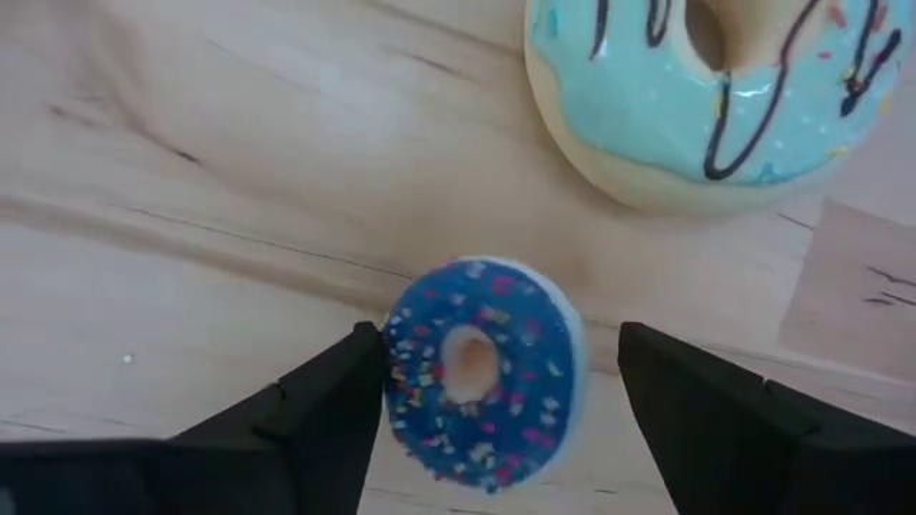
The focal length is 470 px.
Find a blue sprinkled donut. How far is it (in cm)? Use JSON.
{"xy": [484, 441], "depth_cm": 9.3}
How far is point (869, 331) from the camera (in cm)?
13.1
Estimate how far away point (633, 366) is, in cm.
10.0
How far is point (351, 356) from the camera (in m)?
0.088
